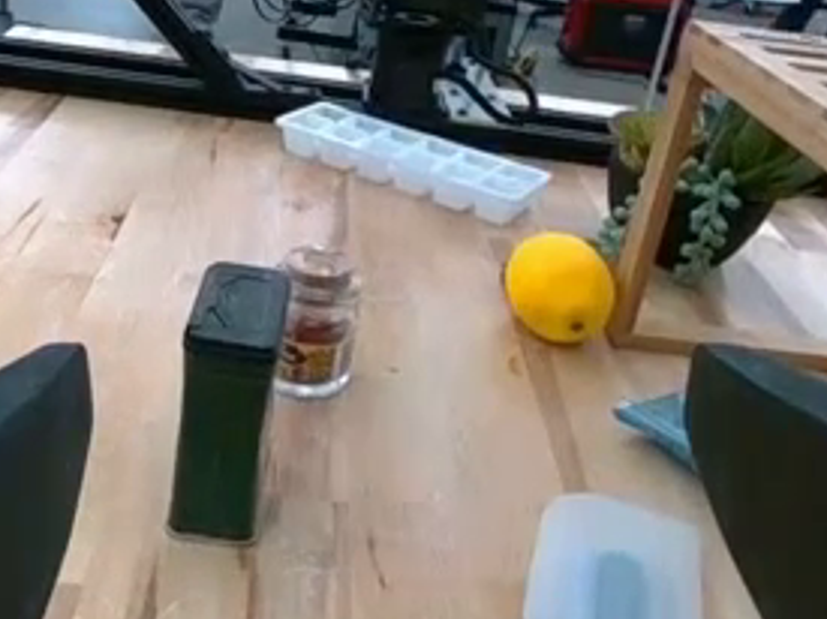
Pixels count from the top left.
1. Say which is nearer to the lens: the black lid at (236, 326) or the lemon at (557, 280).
the black lid
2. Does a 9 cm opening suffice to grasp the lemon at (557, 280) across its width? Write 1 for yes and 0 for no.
1
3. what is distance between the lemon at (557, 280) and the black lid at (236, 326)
21.9 cm
